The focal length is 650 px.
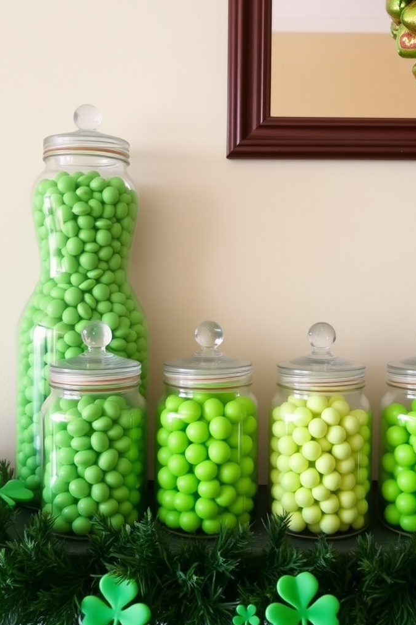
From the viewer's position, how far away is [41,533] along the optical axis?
0.62 metres

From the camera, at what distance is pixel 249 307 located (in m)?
0.87

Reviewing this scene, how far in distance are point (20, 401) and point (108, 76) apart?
435 millimetres

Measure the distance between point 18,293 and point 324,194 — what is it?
428mm

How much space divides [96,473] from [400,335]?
0.44 meters

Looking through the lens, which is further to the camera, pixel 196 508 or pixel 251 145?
pixel 251 145

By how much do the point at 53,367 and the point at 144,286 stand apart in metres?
0.22

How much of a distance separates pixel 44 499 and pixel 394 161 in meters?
0.60

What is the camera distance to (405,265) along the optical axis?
0.86m

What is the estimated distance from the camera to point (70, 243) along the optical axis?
75cm

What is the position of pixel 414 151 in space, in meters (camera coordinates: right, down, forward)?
(0.27, -0.21, 0.84)

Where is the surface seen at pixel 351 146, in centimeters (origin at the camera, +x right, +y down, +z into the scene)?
(19, -22, 84)

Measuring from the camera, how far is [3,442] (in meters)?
0.87

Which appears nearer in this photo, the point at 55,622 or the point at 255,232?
the point at 55,622

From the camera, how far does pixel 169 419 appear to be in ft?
2.23

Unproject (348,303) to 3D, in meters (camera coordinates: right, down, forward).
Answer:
(0.19, -0.01, 0.86)

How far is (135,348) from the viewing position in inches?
30.6

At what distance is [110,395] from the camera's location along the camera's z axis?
2.23 feet

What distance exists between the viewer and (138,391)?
734 millimetres

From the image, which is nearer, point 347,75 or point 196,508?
point 196,508

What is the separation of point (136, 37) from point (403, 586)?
0.73 metres
